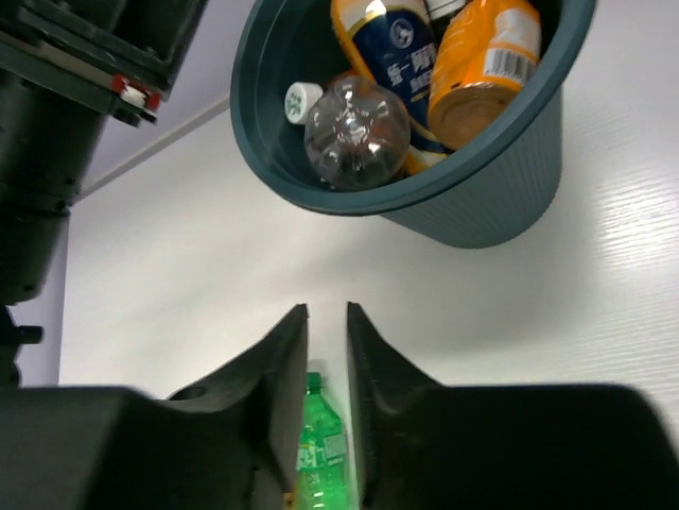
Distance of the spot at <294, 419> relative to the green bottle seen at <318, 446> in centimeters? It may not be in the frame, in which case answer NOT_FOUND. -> 35.9
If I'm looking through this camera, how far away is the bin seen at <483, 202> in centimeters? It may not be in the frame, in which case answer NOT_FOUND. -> 27.3
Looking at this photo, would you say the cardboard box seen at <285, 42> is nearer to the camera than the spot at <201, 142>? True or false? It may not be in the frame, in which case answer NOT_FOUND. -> NOT_FOUND
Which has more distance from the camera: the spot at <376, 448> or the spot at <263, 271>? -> spot at <263, 271>
